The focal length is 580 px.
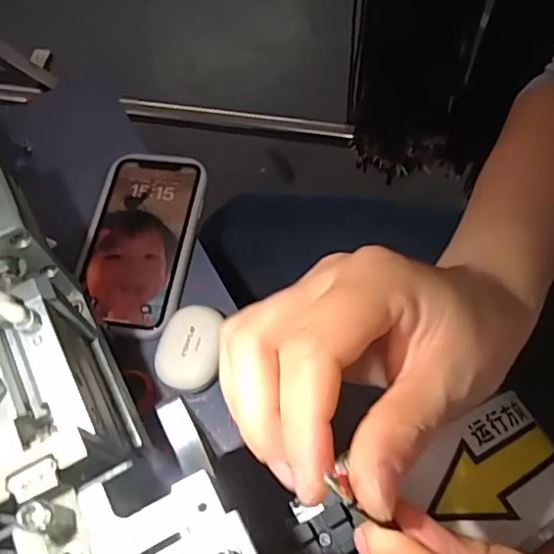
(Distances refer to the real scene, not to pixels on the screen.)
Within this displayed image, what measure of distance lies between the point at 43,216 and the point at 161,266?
10.8 cm

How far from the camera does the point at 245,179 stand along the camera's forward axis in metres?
1.260

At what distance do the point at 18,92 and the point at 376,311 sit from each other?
1.051 meters

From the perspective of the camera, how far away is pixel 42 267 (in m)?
0.311

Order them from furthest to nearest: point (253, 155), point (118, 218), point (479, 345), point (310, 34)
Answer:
point (310, 34)
point (253, 155)
point (118, 218)
point (479, 345)

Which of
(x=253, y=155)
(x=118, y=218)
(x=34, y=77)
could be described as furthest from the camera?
(x=253, y=155)

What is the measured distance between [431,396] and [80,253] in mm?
338

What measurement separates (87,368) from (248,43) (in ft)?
4.930

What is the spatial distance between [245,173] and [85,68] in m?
1.092

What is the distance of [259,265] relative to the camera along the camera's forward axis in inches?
20.83

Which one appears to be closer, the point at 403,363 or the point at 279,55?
the point at 403,363

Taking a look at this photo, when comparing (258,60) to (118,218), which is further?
(258,60)

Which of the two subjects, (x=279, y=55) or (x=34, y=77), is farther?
(x=279, y=55)

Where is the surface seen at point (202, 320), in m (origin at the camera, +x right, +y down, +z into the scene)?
(-0.052, 0.030, 0.396)

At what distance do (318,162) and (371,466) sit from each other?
1.154 m

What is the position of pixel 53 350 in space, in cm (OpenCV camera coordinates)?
(-9.4, 3.1, 24.2)

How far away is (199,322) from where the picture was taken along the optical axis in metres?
0.395

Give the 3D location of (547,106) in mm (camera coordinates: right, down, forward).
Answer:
(146, -92, 311)

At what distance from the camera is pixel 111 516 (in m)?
0.205

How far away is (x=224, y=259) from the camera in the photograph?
0.530 m

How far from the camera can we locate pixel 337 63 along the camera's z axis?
5.594ft

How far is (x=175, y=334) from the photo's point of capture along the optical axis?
39.0 cm

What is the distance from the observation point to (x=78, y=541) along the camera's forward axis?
0.201 metres
